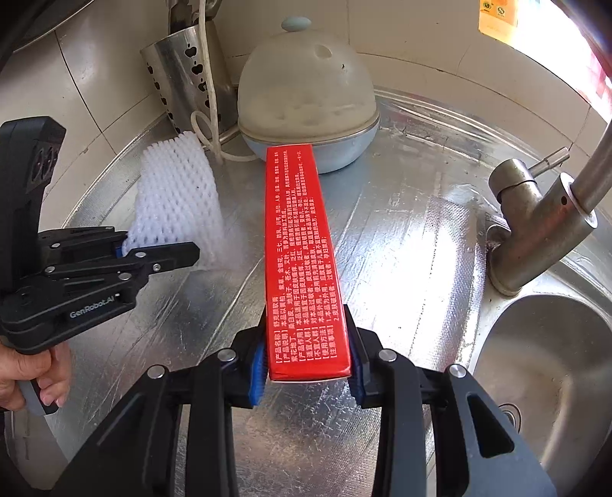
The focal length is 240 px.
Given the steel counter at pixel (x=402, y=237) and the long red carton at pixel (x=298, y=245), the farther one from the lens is the steel counter.
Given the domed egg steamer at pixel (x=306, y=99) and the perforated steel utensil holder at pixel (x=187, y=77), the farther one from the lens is the perforated steel utensil holder.
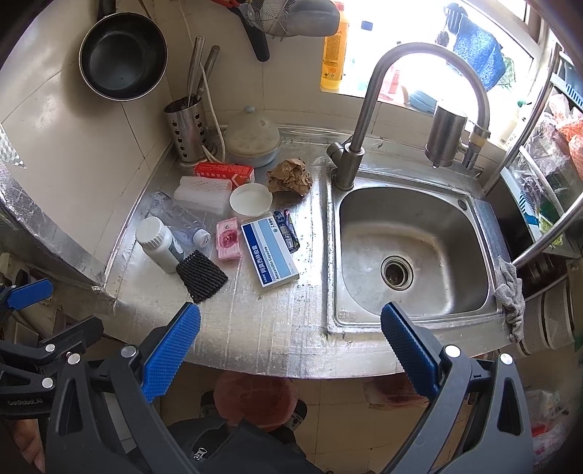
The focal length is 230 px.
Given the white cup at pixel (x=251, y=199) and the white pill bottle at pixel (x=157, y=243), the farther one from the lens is the white cup.
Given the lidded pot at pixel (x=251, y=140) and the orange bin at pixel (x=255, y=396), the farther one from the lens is the orange bin.
